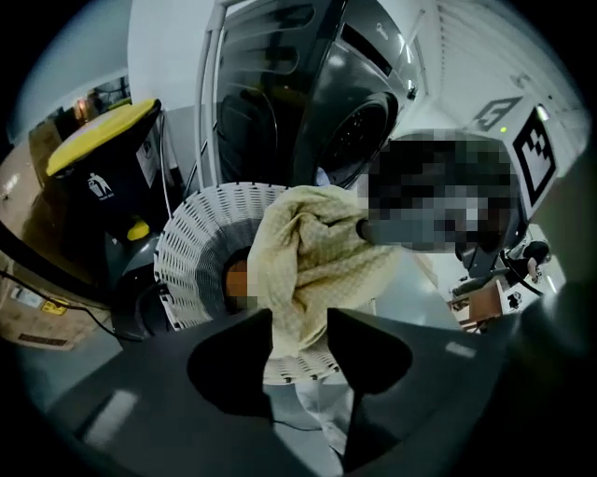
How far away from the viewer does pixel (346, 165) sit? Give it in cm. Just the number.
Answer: 56.5
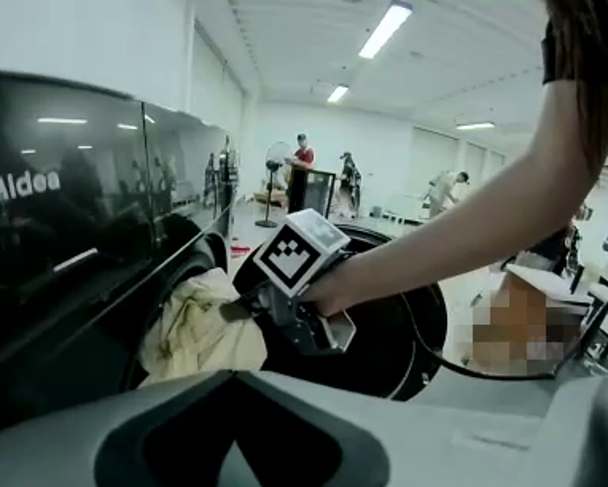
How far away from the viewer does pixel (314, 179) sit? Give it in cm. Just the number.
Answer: 297.6
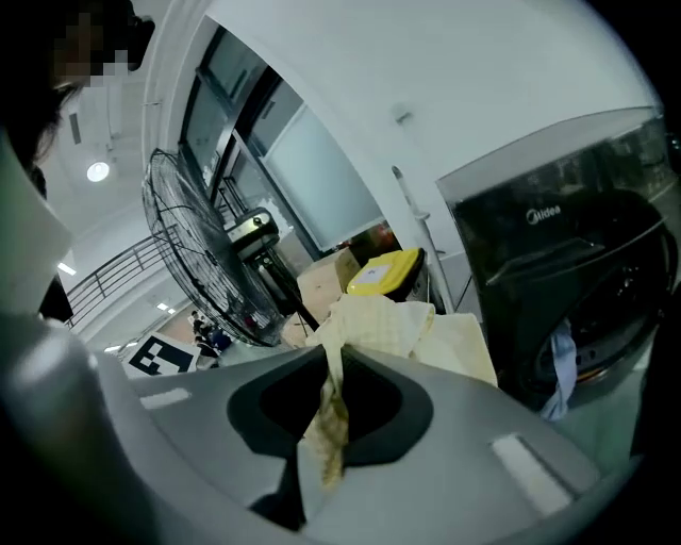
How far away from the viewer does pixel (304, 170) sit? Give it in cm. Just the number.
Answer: 132.3
